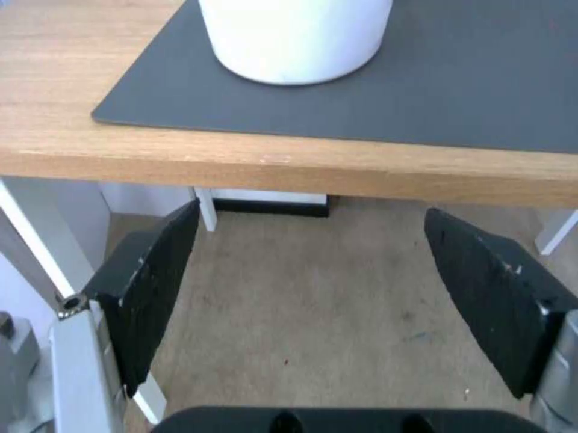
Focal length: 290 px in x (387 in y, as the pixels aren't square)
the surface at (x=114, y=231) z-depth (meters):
1.260
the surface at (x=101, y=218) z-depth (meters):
1.231
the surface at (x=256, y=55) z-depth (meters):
0.275
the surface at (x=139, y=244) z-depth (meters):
0.094
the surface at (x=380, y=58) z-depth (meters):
0.313
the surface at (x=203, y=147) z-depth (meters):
0.256
